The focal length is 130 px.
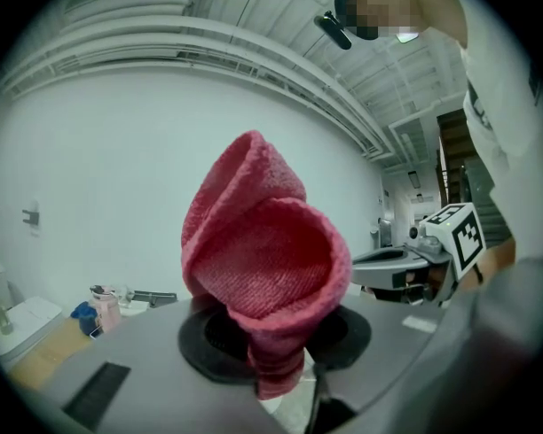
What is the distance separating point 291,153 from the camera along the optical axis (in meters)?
1.24

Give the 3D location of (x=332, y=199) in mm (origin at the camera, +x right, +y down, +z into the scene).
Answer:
(706, -202, 1476)

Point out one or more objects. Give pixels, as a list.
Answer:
- pink cloth [263,264]

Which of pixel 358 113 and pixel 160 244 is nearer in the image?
pixel 160 244

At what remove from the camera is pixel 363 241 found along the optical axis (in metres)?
1.80

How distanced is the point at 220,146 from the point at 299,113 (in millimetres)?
1089

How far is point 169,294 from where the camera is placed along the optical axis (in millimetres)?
667

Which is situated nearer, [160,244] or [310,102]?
[160,244]

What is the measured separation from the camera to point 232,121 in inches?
38.32

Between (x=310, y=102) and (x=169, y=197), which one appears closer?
(x=169, y=197)

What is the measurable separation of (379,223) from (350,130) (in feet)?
4.85

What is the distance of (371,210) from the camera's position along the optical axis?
2009mm

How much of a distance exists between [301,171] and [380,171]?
2.47 metres

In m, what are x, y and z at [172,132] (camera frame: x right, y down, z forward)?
(-0.718, -0.625, 0.747)

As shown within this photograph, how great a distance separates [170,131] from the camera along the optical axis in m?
0.74

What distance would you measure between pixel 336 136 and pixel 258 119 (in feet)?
4.02

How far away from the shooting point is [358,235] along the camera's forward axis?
5.659 ft

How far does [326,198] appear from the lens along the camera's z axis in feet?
4.66
